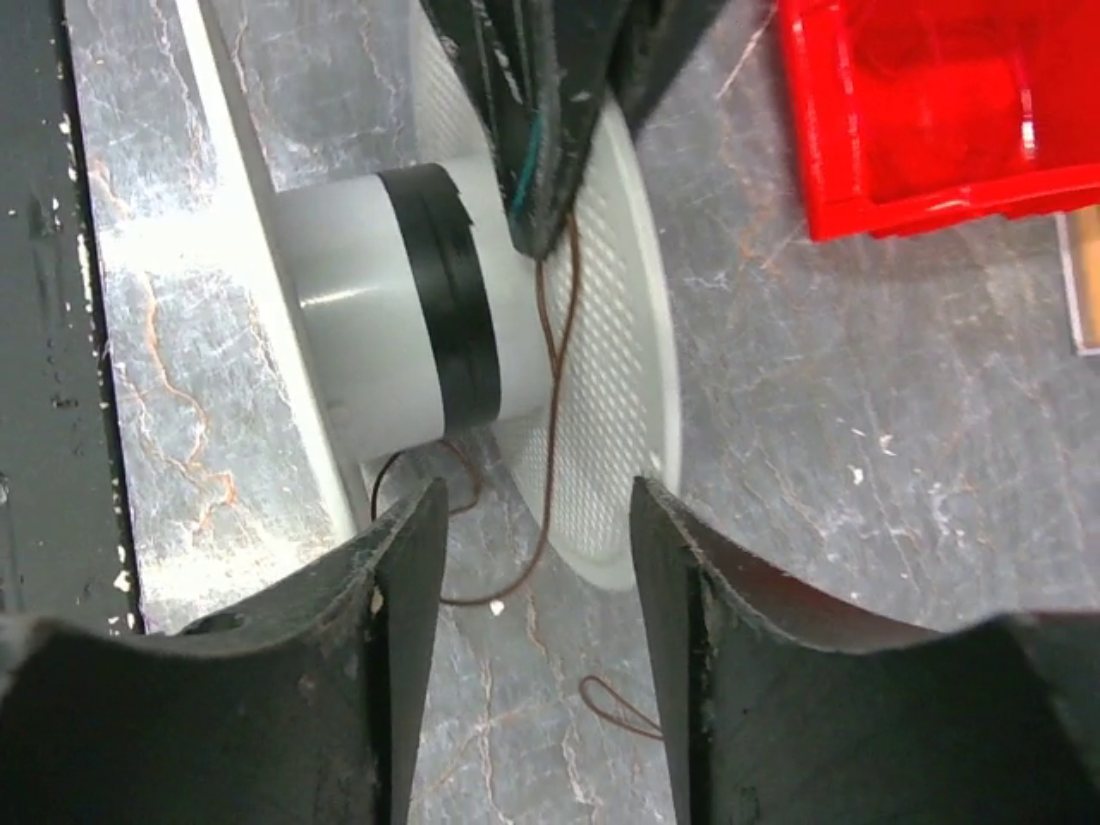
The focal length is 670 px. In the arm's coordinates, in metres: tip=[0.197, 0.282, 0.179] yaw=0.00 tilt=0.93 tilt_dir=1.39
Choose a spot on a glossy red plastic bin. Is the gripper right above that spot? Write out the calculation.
Glossy red plastic bin: at (946, 112)
Where the gripper would land: (454, 462)
Error right in the image ≈ 0.269 m
Error up in the image ≈ 0.188 m
Image right, in the arm's axes = (cos(yaw), sin(yaw)) = (cos(0.00), sin(0.00)) = (1.000, 0.000)
Image up, in the arm's axes = (-sin(yaw), cos(yaw)) = (0.000, 1.000)
Move = error right · image right + error up · image up = 0.269 · (1.000, 0.000) + 0.188 · (0.000, 1.000) = (0.269, 0.188) m
New position = tip + move = (0.197, 0.282) + (0.269, 0.188) = (0.466, 0.470) m
Length of the move = √(0.269² + 0.188²) = 0.328 m
Lined up (within 0.02 m)? 0.328 ≥ 0.02, so no
